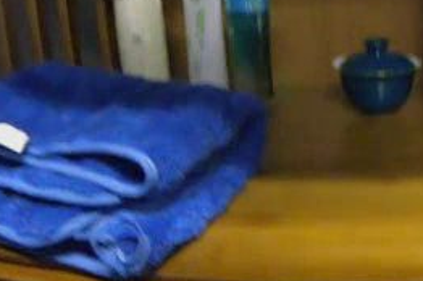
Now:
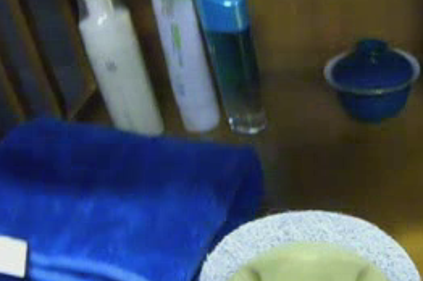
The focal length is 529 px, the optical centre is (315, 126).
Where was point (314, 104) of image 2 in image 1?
[322, 106]
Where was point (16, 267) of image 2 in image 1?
[12, 145]
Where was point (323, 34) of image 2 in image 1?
[335, 49]
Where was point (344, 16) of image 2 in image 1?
[354, 33]
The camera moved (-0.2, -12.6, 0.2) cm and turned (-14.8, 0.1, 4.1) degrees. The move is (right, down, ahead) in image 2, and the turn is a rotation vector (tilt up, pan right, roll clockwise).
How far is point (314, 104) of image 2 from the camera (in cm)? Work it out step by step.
In image 1: (322, 106)
Lens distortion: small
Corrected for the turn = (322, 106) rotated by (14.8, -0.1, -4.1) degrees = (315, -36)
Shift in y = -36 - 104 = -140 px
Pixels from centre = -36 - 126 = -162 px
Depth = (focal length * move down - pixels from centre * move ahead) / shift = (529 * (-12.6) - (-162) * 0.2) / (-140) = (-6665.4 - (-32.4)) / (-140) = -6633 / (-140) = 47.4 cm
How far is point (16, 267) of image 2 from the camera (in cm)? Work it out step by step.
In image 1: (12, 145)
Lens distortion: too large to triangulate
Depth by eye ≈ 24.3 cm
